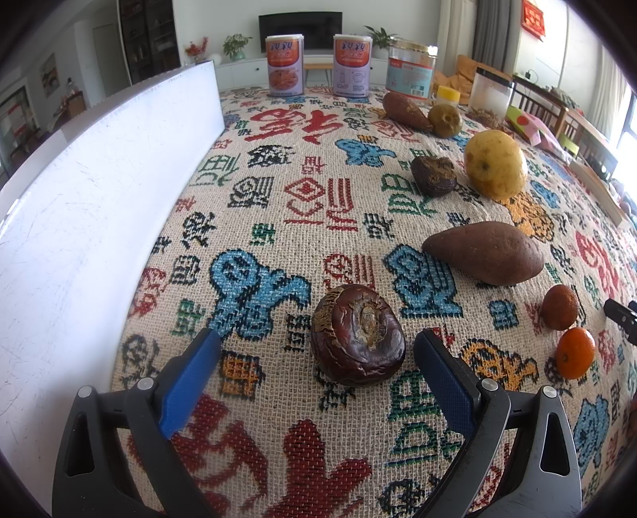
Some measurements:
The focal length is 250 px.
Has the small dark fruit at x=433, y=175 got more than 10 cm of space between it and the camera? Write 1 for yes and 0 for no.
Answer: 1
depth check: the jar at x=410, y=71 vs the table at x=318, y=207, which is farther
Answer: the jar
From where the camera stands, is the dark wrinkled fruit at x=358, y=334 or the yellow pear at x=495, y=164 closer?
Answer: the dark wrinkled fruit
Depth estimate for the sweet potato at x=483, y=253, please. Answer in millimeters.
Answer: about 114 mm
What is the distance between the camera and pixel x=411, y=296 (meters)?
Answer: about 0.130 m
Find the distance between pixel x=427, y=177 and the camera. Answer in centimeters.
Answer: about 17.3 cm
